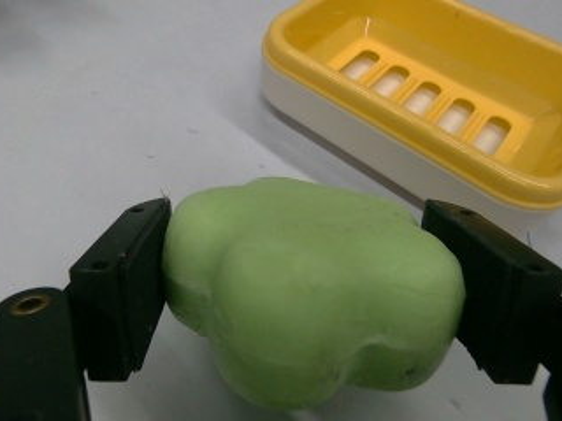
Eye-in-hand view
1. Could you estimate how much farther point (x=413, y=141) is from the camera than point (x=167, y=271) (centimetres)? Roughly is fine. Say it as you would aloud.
Five centimetres
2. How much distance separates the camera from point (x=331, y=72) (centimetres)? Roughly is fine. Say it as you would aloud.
Fourteen centimetres
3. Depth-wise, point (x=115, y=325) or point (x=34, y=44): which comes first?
Point (x=115, y=325)
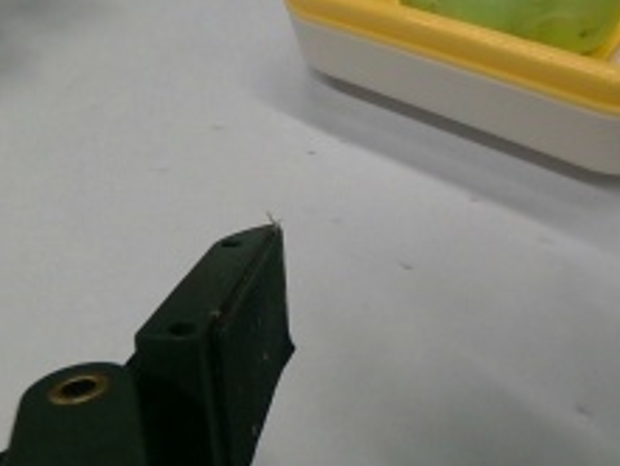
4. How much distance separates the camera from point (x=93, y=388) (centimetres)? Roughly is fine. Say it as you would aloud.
Seven centimetres
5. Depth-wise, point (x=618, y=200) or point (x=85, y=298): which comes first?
Point (x=618, y=200)
